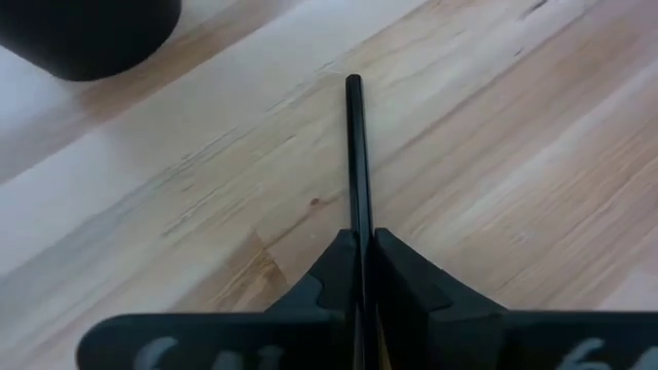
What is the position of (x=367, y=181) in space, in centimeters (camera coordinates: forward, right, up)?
(11.7, 1.2, 0.3)

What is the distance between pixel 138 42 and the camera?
15.6cm

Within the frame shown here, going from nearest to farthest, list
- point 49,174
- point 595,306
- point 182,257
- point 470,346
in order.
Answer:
point 470,346 → point 595,306 → point 182,257 → point 49,174

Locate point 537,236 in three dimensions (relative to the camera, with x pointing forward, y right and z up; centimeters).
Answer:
(10.5, 6.5, -1.5)

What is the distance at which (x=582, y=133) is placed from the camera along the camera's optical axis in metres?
0.12

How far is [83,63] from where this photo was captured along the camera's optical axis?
15.2 centimetres

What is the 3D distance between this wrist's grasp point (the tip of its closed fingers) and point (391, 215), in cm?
1.5

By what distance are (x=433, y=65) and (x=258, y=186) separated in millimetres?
87

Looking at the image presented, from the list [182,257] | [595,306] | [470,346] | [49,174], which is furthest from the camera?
[49,174]

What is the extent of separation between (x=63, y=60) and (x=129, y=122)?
4.3cm

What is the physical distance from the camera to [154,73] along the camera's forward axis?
0.515 ft

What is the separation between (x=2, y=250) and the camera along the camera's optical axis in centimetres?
12.9

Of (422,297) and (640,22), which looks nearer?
(422,297)

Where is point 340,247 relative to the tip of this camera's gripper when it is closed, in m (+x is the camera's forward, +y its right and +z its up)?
(-0.019, -0.008, 0.003)

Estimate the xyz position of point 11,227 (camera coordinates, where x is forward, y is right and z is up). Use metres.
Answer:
(0.133, -0.129, -0.016)

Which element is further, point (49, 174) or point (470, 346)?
point (49, 174)

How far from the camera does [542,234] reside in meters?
0.10

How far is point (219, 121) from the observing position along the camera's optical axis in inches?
5.52

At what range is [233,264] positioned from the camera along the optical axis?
0.376 feet

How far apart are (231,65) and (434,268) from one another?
0.13m

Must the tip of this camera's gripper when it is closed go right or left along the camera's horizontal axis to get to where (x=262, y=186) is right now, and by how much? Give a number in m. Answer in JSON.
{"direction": "left", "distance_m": 0.036}

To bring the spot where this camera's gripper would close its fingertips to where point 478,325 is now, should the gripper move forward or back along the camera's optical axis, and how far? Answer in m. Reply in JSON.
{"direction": "back", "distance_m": 0.068}

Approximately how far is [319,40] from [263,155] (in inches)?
2.44

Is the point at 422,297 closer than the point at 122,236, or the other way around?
the point at 422,297

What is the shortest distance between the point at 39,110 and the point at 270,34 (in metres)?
0.12

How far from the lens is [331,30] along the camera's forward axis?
6.02 inches
